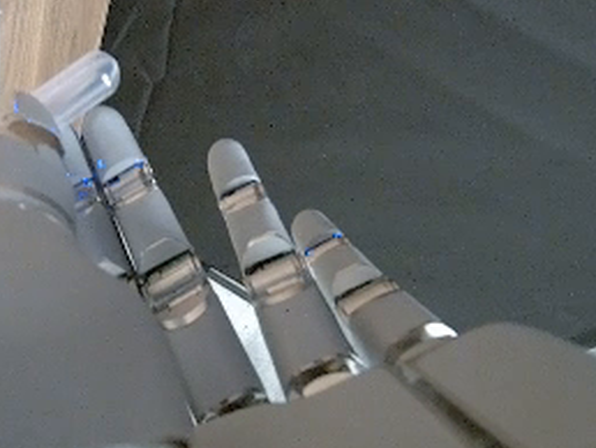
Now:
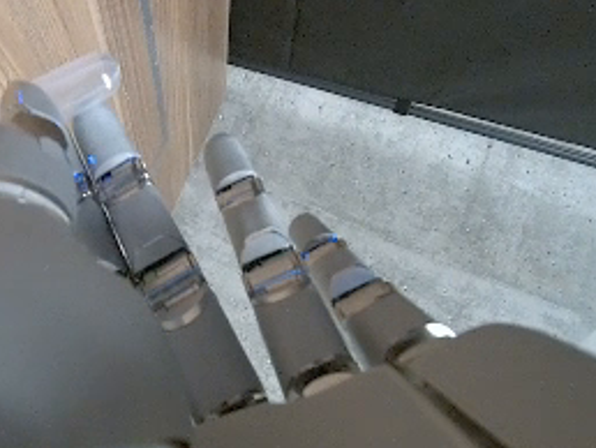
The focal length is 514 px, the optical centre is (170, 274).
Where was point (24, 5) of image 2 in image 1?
out of view
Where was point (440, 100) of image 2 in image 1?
[229, 268]
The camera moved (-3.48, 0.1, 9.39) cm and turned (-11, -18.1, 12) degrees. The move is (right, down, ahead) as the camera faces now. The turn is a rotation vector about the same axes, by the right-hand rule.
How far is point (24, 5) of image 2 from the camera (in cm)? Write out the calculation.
In image 1: out of view, so can't triangulate
Depth: about 35.9 cm
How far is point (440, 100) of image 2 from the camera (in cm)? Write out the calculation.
In image 1: (229, 268)
Lens distortion: small, but non-square pixels can throw off triangulation
Depth: about 86.4 cm
